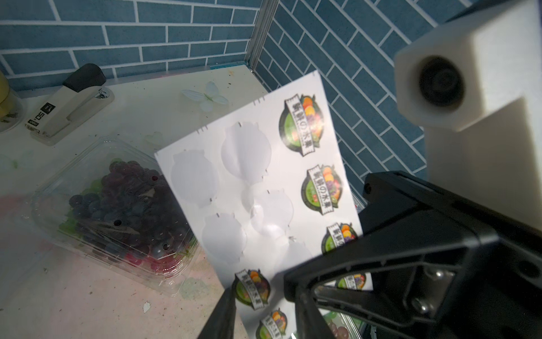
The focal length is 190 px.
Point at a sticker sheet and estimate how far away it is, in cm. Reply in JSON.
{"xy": [255, 173], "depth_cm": 8.6}
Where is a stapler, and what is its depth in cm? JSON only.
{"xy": [82, 97], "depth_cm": 33.0}
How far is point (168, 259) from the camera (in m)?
0.24
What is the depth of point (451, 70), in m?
0.06
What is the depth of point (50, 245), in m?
0.26
